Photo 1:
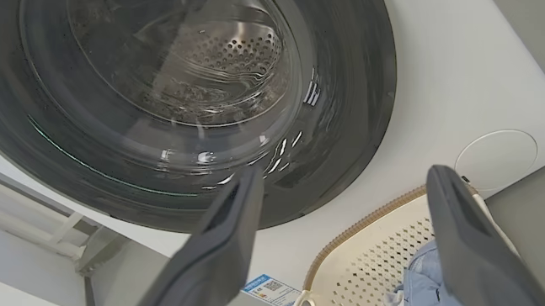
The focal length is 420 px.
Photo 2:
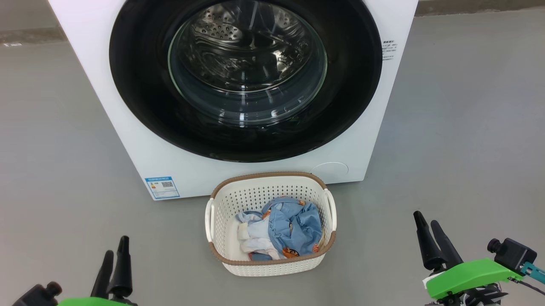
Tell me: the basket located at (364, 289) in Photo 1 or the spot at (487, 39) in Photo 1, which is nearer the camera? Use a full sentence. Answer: Of the basket located at (364, 289) in Photo 1 and the spot at (487, 39) in Photo 1, nearest the camera position is the spot at (487, 39) in Photo 1.
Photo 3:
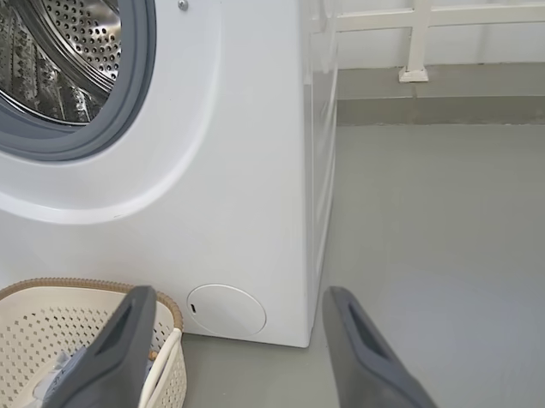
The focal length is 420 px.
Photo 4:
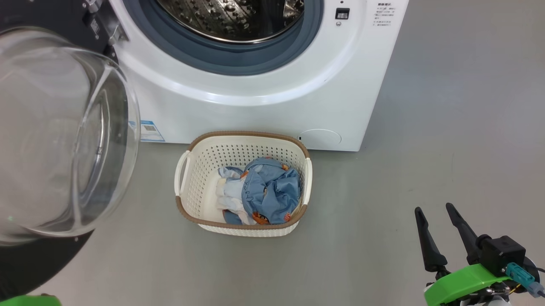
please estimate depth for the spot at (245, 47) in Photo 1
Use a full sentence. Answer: Looking through the camera, the spot at (245, 47) in Photo 1 is about 473 millimeters away.
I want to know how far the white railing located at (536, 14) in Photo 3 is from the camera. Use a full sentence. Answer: The distance between the lens and the white railing located at (536, 14) in Photo 3 is 1006 millimeters.
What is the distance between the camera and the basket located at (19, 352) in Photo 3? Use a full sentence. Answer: Measured from the camera, the basket located at (19, 352) in Photo 3 is 527 millimeters away.
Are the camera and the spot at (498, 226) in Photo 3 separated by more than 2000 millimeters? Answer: no
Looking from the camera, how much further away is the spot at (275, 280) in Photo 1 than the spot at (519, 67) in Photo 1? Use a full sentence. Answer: Relative to the spot at (519, 67) in Photo 1, the spot at (275, 280) in Photo 1 is further back by 294 millimeters.
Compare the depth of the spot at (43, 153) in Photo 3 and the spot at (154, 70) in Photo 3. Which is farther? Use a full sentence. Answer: Between the spot at (154, 70) in Photo 3 and the spot at (43, 153) in Photo 3, the one that lies farther from the camera is the spot at (43, 153) in Photo 3.
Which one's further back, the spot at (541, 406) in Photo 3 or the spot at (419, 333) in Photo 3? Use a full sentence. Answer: Depth comparison of the spot at (541, 406) in Photo 3 and the spot at (419, 333) in Photo 3: the farther is the spot at (419, 333) in Photo 3.
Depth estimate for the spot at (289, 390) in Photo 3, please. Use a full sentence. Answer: Along the camera's viewing axis, the spot at (289, 390) in Photo 3 is 516 millimeters out.
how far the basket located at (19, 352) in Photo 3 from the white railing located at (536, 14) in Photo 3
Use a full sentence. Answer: In the real scene, the basket located at (19, 352) in Photo 3 and the white railing located at (536, 14) in Photo 3 are separated by 1198 millimeters, point to point.
